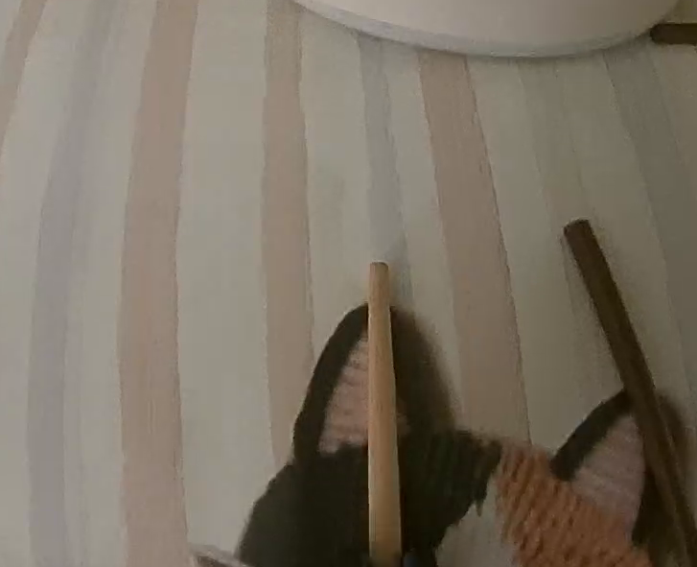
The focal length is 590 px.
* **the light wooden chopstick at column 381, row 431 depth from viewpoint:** 122mm.
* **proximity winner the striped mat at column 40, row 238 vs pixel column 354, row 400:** Pixel column 354, row 400.
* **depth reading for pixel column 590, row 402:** 127mm.
